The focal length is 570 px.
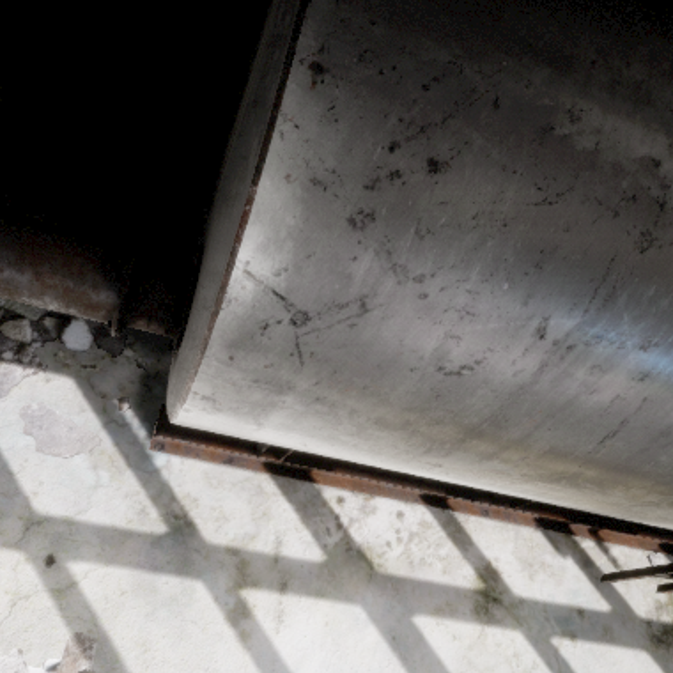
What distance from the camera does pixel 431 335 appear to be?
8.19ft

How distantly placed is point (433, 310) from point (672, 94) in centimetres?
122

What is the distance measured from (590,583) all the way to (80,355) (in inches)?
199

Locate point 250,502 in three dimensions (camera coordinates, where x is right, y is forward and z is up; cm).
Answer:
(-72, 454, -137)

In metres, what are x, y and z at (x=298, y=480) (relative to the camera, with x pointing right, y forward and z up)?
(-0.35, 4.81, -1.24)

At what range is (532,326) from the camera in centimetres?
255

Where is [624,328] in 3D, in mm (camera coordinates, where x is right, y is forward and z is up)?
(1202, 2633, 25)

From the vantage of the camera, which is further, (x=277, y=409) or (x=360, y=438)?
(x=360, y=438)

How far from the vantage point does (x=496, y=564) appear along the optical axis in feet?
17.1

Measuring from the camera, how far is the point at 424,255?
2.30m

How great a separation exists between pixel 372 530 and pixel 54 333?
3.19m

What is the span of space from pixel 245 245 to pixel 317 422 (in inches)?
43.9

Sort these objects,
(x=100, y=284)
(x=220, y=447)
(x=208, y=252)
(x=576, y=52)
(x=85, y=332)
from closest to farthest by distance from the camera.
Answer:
(x=576, y=52) < (x=208, y=252) < (x=100, y=284) < (x=220, y=447) < (x=85, y=332)

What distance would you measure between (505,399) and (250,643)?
272 centimetres

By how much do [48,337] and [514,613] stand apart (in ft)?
15.2

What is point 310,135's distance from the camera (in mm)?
2046

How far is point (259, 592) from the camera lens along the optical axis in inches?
167

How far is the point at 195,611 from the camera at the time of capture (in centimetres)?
397

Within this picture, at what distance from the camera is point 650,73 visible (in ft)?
7.96

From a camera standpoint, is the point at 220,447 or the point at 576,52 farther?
the point at 220,447

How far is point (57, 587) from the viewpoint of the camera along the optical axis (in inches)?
144

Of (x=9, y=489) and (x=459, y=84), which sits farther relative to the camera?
(x=9, y=489)

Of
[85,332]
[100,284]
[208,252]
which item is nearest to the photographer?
[208,252]
